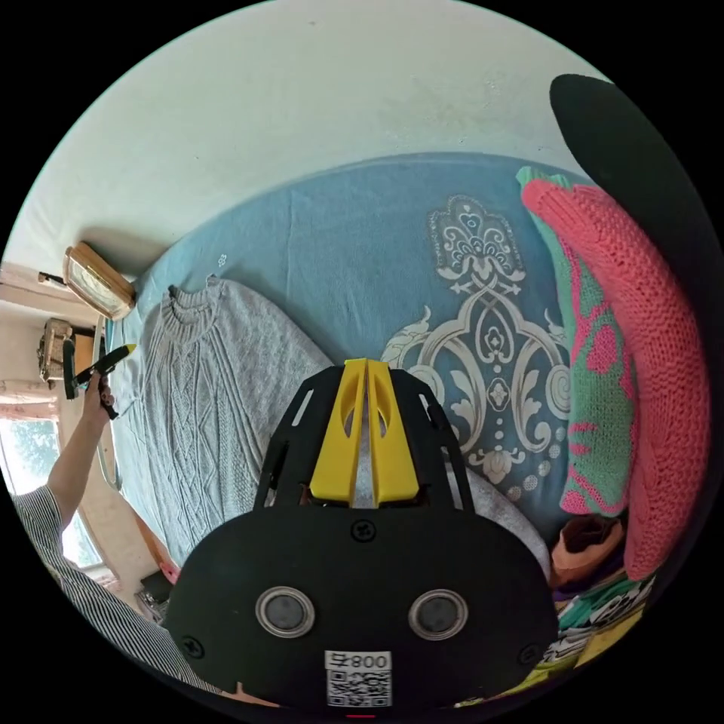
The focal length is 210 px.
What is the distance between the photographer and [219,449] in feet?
1.306

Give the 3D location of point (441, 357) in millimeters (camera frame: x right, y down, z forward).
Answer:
(114, -18, 307)

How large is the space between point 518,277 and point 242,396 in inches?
21.74

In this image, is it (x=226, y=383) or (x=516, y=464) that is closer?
(x=516, y=464)

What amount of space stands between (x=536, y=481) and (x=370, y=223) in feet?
1.759

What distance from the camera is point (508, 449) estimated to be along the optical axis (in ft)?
0.900

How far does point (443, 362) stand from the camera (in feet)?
1.005

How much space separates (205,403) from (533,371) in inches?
26.14

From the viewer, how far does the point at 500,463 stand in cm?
27.6

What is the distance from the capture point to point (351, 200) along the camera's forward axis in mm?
348

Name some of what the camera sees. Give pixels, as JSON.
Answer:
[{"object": "pink knit", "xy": [648, 362]}]

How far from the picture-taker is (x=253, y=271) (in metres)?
0.401

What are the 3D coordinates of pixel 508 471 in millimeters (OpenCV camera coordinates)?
(229, 163, 271)

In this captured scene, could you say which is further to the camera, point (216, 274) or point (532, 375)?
point (216, 274)

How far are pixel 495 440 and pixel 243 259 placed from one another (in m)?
0.623

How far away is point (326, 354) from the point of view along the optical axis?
1.158 ft

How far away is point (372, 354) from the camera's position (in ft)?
1.094
